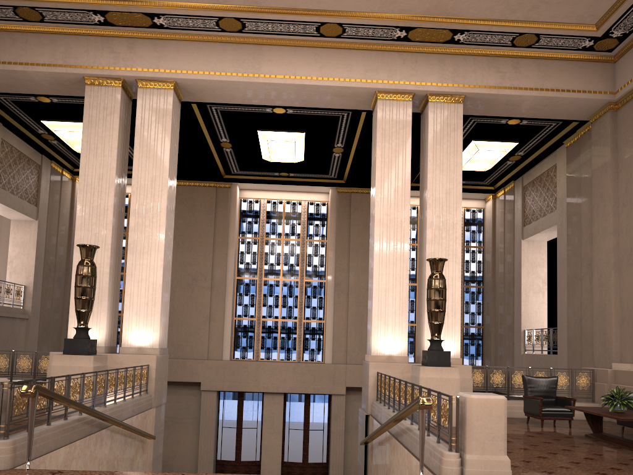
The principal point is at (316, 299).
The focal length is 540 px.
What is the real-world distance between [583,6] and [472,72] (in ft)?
7.00

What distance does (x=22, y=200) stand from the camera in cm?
1442

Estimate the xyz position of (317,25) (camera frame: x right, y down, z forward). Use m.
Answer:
(0.02, -5.16, 10.24)

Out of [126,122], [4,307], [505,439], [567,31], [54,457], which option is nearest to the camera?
[505,439]

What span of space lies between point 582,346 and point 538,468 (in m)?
7.18

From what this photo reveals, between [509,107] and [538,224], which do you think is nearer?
[509,107]

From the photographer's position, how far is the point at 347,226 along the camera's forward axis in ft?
57.5

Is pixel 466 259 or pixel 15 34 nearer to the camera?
pixel 15 34

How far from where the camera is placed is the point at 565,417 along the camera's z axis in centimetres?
908

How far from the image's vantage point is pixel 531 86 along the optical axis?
10875 mm

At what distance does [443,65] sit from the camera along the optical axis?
35.6 ft

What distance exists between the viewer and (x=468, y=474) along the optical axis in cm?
511

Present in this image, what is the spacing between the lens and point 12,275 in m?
15.1

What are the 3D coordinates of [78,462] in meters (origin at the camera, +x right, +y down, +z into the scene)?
(-2.88, 1.96, 6.60)

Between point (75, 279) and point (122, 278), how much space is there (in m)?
9.02

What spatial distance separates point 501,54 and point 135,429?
979 centimetres

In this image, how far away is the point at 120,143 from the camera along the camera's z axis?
10.8 m

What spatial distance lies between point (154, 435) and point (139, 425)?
1169 millimetres

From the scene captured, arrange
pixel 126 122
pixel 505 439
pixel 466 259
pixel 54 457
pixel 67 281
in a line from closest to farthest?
1. pixel 505 439
2. pixel 54 457
3. pixel 126 122
4. pixel 67 281
5. pixel 466 259

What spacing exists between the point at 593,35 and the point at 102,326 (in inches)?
424

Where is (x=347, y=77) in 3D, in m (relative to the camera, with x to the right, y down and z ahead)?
(0.62, -4.40, 10.76)

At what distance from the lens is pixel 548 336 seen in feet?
46.1

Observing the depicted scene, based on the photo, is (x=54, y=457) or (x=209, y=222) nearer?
(x=54, y=457)
